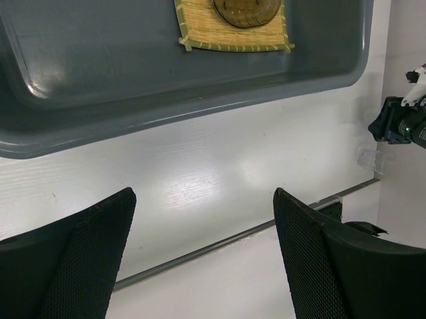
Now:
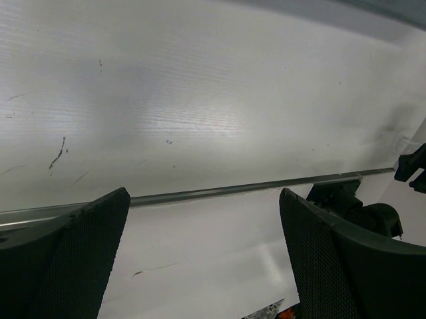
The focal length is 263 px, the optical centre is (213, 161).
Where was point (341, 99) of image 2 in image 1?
[273, 146]
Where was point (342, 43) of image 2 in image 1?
[248, 108]
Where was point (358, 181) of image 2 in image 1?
[339, 203]
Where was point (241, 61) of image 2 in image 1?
[163, 154]
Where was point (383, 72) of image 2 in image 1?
[304, 112]
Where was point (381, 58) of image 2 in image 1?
[293, 103]
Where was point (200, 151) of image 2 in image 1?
[158, 229]
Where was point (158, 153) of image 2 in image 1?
hidden
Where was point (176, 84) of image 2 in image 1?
[115, 188]
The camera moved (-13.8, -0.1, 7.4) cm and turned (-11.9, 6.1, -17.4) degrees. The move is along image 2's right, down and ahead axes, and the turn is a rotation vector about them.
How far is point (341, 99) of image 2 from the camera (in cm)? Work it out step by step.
In image 1: (273, 146)
Lens distortion: small
Without the rotation = (273, 146) rotated by (11.9, -6.1, 17.4) degrees = (256, 106)
Parallax in x = 256 - 341 = -85 px
Pixels from centre = 256 - 213 = 43 px
Depth = (focal length × move right - pixels from centre × move ahead) / parallax = (263 × (-13.8) - 43 × 7.4) / (-85) = (-3629.4 - 318.2) / (-85) = -3947.6 / (-85) = 46.4 cm
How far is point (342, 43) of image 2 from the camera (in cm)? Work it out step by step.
In image 1: (248, 108)
Lens distortion: small
Without the rotation = (248, 108) rotated by (11.9, -6.1, 17.4) degrees = (245, 59)
Parallax in x = 245 - 342 = -97 px
Pixels from centre = 245 - 213 = 32 px
Depth = (focal length × move right - pixels from centre × move ahead) / parallax = (263 × (-13.8) - 32 × 7.4) / (-97) = (-3629.4 - 236.8) / (-97) = -3866.2 / (-97) = 39.9 cm
